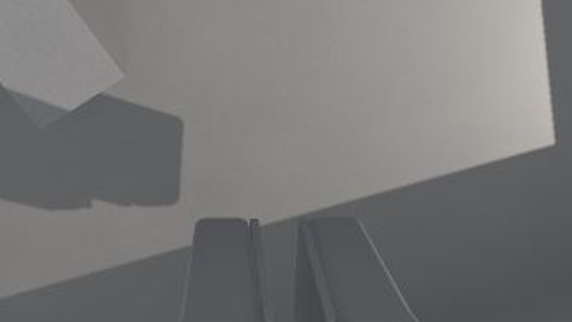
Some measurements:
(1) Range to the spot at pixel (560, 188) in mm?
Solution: approximately 160mm
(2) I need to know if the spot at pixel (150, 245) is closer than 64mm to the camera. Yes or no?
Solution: no
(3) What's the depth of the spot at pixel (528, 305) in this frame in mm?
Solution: approximately 172mm
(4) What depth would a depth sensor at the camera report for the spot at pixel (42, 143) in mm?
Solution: approximately 137mm
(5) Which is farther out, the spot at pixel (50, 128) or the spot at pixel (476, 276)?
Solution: the spot at pixel (476, 276)
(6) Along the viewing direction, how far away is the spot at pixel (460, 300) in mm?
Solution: approximately 172mm
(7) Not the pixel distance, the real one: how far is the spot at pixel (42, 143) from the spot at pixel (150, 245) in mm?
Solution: approximately 33mm
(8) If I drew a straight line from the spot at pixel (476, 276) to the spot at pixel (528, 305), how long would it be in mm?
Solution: approximately 14mm
